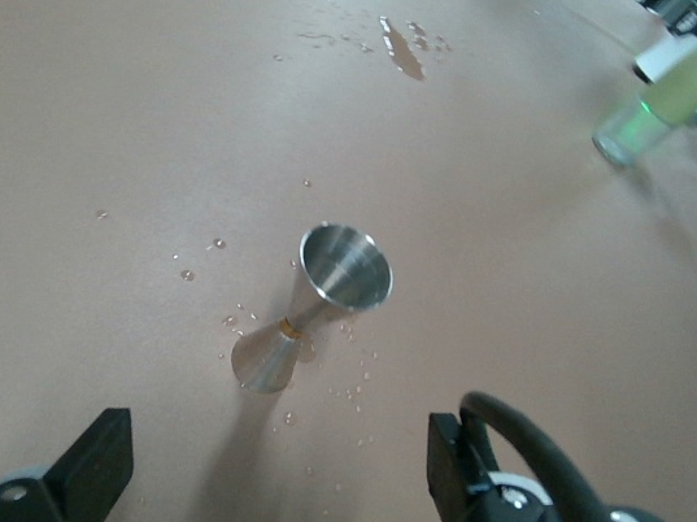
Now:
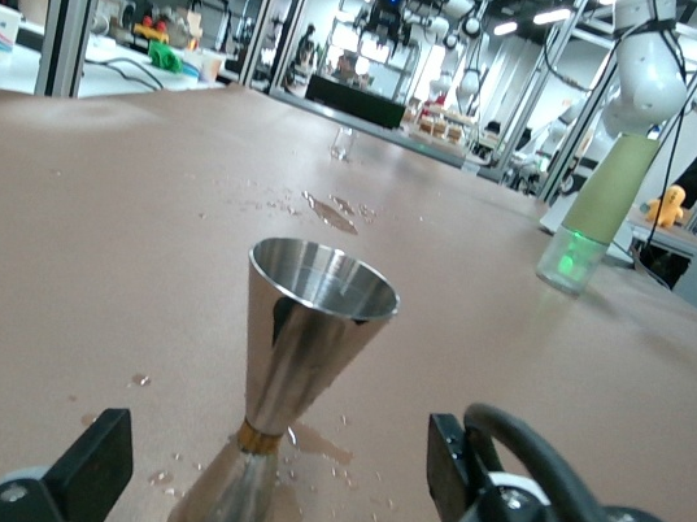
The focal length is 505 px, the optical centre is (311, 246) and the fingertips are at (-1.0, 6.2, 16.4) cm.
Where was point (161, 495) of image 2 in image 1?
[229, 332]
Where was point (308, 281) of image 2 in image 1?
[332, 276]
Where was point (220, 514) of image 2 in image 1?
[264, 362]
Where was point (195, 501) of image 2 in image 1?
[250, 346]
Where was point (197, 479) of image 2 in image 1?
[253, 331]
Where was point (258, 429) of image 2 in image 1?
[292, 326]
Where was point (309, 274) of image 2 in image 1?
[334, 270]
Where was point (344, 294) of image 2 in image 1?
[353, 285]
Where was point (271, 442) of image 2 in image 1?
[299, 334]
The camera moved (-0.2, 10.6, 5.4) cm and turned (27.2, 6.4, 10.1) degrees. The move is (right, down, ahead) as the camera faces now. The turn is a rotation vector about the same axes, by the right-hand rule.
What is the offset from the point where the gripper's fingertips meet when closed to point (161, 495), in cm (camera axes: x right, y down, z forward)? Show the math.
Same point in image 1: (229, 332)
Lens distortion: small
Corrected for the turn = (229, 332) rotated by (-27.2, -6.4, -10.1) degrees = (188, 655)
Shift in y = 655 - 495 = 160 px
Pixels from centre = 655 - 246 = 409 px
Depth = (focal length * move down - pixels from centre * move ahead) / shift = (505 * 10.6 - 409 * 5.4) / 160 = (5353 - 2208.6) / 160 = 3144.4 / 160 = 19.7 cm
Right of the camera = (x - centre x) * depth / focal length = (161 - 311) * 19.7 / 505 = -5.9 cm
Down from the camera = (y - centre y) * depth / focal length = (495 - 246) * 19.7 / 505 = 9.7 cm
Offset = (right, down, depth) - fingertips = (-5.9, 9.7, 19.7) - (-1.0, 6.2, 16.4) = (-4.9, 3.5, 3.3) cm
Between the fingers? no
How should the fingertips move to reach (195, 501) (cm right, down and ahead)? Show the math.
Same point in image 1: (250, 346)
Lens distortion: small
Corrected for the turn = (250, 346) rotated by (-27.2, -6.4, -10.1) degrees = (217, 670)
Shift in y = 670 - 501 = 169 px
Pixels from centre = 670 - 246 = 424 px
Depth = (focal length * move down - pixels from centre * move ahead) / shift = (505 * 10.6 - 424 * 5.4) / 169 = (5353 - 2289.6) / 169 = 3063.4 / 169 = 18.1 cm
Right of the camera = (x - centre x) * depth / focal length = (195 - 311) * 18.1 / 505 = -4.2 cm
Down from the camera = (y - centre y) * depth / focal length = (501 - 246) * 18.1 / 505 = 9.1 cm
Offset = (right, down, depth) - fingertips = (-4.2, 9.1, 18.1) - (-1.0, 6.2, 16.4) = (-3.2, 2.9, 1.7) cm
Between the fingers? no
